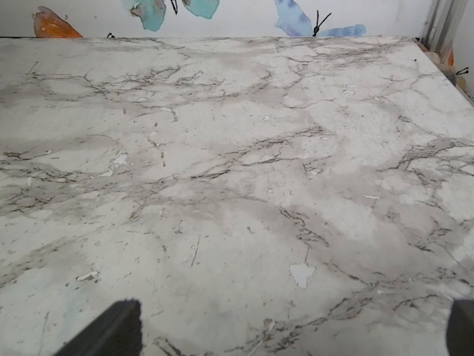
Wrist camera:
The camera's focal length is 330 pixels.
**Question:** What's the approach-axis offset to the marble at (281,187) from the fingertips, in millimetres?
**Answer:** 144 mm

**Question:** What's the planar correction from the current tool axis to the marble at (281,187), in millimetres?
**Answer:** 5 mm left, 56 mm down

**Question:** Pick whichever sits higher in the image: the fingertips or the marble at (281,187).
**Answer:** the marble at (281,187)

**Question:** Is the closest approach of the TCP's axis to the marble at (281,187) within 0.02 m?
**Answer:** nope

